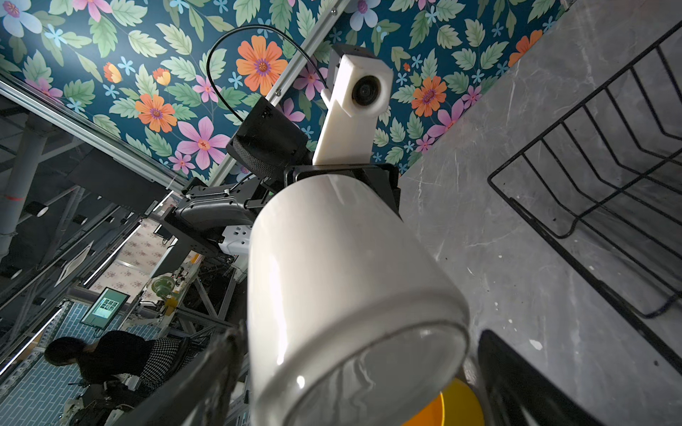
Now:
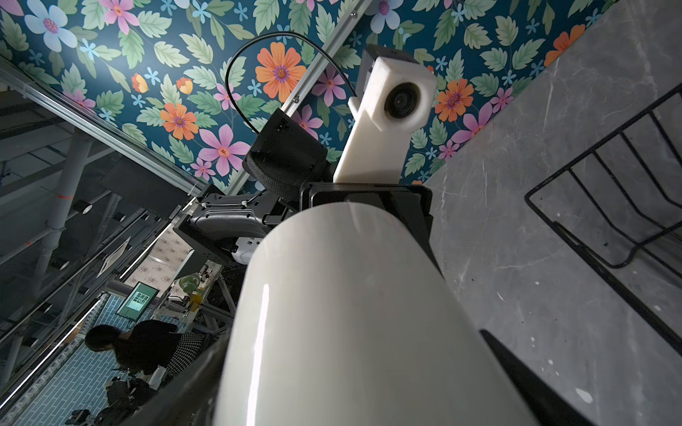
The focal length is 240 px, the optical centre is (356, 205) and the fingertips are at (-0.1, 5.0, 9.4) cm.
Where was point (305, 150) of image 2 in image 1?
[287, 136]
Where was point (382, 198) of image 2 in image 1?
[355, 174]
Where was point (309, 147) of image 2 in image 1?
[291, 133]
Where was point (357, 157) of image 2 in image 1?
[332, 141]
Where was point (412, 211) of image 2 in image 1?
[382, 183]
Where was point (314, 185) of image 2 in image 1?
[297, 168]
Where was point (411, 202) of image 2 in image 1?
[380, 176]
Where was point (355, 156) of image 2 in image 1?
[330, 141]
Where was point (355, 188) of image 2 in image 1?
[332, 167]
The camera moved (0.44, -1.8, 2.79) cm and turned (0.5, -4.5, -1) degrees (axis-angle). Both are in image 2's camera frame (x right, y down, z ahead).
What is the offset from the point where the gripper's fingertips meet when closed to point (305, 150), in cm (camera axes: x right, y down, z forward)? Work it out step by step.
Same point in image 1: (287, 136)
Lens distortion: small
Without the rotation = (287, 136) rotated by (-0.5, 4.5, 1) degrees = (308, 139)
Parallax in y = 139 - 150 = -11 px
Pixels from centre = 139 - 205 = -66 px
Depth = (focal length · move down - pixels from centre · move ahead) / parallax = (240 · (-1.8) - (-66) · 2.79) / (-11) = (-432 - (-184.14)) / (-11) = -247.86 / (-11) = 22.5 cm
Right of the camera ≈ -4.9 cm
Down from the camera ≈ -4.9 cm
Offset = (right, down, depth) - fingertips = (-4.9, -4.9, 22.5) - (-0.1, 5.0, 9.4) = (-4.8, -9.9, 13.1) cm
Is that point where the fingertips would close? no
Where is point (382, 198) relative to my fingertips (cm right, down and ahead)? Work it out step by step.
Same point in image 1: (355, 174)
Lens distortion: small, but non-square pixels can throw off triangulation
Estimated depth ≈ 16.0 cm
Right of the camera = (x - centre x) · depth / focal length = (382 - 356) · 16.0 / 240 = 1.7 cm
Down from the camera = (y - centre y) · depth / focal length = (198 - 205) · 16.0 / 240 = -0.5 cm
Offset = (right, down, depth) - fingertips = (1.7, -0.5, 16.0) - (-0.1, 5.0, 9.4) = (1.8, -5.5, 6.6) cm
Is that point where the fingertips would close? no
